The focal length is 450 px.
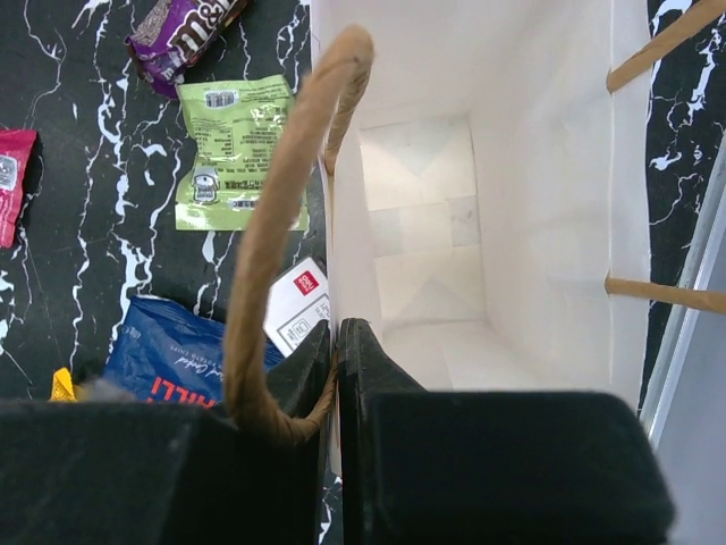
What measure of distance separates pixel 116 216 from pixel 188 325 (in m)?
0.096

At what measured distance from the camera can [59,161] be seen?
0.316m

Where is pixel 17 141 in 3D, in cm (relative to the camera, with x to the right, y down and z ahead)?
(-24.3, -9.5, 30.9)

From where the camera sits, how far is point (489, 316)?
1.009 ft

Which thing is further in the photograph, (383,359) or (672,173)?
(672,173)

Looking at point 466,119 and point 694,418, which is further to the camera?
point 694,418

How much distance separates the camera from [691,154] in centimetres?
32.0

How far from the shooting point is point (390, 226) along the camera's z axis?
316 millimetres

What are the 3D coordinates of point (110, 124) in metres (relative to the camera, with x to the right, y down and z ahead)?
(-0.180, -0.108, 0.314)

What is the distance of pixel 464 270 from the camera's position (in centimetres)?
31.8

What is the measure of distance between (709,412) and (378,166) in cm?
31.3

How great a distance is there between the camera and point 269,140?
0.993 ft

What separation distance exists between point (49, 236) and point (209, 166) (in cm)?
13.7

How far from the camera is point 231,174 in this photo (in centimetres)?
29.8

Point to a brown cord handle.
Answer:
(278, 227)

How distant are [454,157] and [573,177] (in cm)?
13.9

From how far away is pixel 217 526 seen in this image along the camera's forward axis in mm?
43
